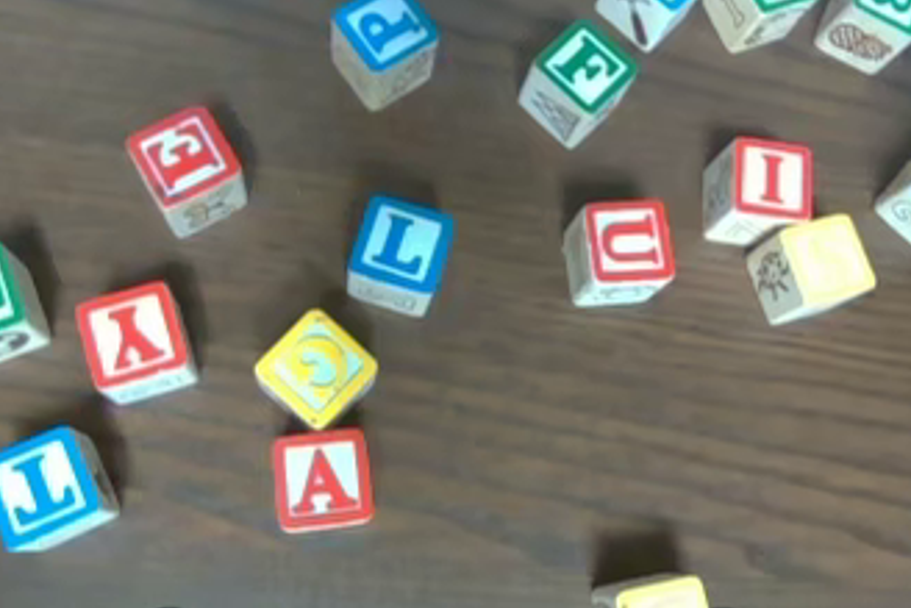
I'd like to know the width of the blue-lettered wooden cube located at (384, 31). Use cm. Number only.
Answer: 3.9
